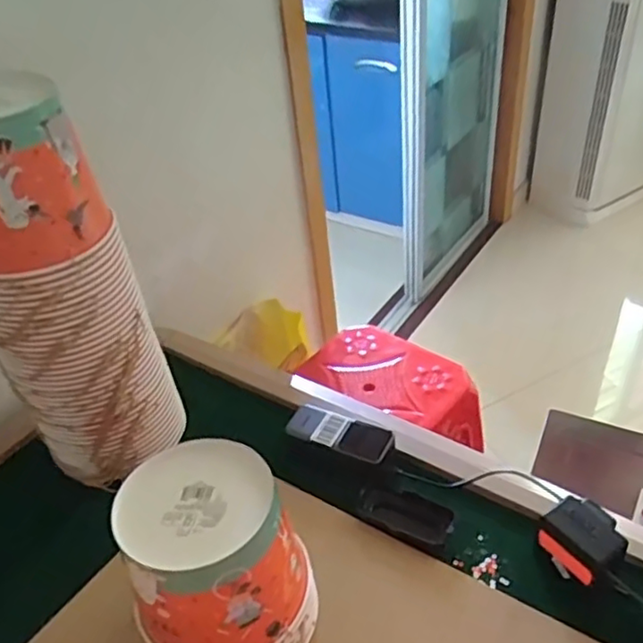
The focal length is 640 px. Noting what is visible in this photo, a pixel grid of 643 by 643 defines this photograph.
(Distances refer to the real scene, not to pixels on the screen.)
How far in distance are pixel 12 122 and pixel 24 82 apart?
0.081 meters

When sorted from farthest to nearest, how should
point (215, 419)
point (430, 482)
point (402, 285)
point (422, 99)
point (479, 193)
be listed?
point (479, 193) > point (402, 285) > point (422, 99) > point (215, 419) > point (430, 482)

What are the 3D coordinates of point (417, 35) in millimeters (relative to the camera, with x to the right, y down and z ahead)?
(285, -834, 1959)

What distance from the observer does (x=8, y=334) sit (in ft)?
2.181

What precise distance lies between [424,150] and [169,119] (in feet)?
3.330

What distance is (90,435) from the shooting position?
75.3 cm

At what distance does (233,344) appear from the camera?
123.5cm

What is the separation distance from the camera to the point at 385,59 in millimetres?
2182

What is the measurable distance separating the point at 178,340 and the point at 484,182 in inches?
76.56

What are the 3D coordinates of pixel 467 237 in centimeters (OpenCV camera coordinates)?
(56.6, -32.1, 249.2)

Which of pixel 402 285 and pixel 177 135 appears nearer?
pixel 177 135

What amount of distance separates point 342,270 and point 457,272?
0.512 m

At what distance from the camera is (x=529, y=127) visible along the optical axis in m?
2.677

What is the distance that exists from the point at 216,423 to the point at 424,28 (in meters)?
1.543

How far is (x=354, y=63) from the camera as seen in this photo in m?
2.262

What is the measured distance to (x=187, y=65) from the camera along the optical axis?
1297 millimetres

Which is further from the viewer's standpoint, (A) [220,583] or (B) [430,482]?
(B) [430,482]

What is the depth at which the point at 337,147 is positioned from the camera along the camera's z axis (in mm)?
2548

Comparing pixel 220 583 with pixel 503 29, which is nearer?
pixel 220 583

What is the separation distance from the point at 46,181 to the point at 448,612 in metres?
0.551

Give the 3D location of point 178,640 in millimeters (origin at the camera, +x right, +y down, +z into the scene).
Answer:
(-120, 267, 526)

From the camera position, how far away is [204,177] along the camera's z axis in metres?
1.389

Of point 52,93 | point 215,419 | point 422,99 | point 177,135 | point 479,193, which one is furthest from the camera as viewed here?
point 479,193
